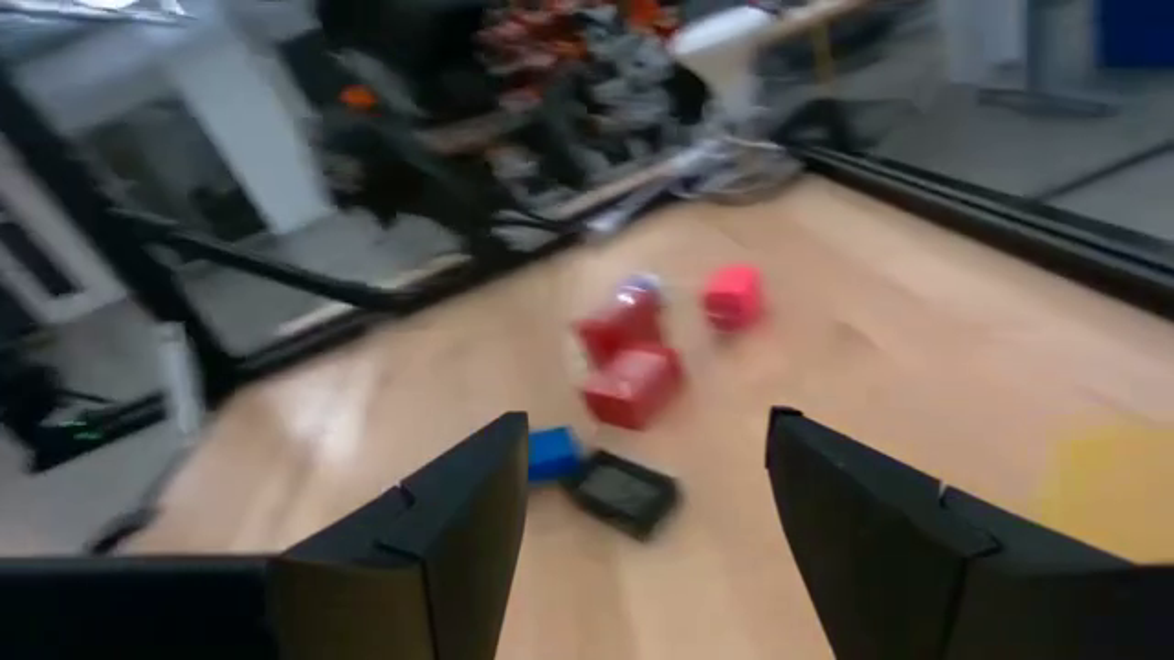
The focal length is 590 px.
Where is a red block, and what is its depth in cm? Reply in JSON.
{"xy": [633, 385], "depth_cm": 37.2}
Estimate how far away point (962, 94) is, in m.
3.044
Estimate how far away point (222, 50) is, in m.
4.384
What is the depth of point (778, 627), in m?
0.237
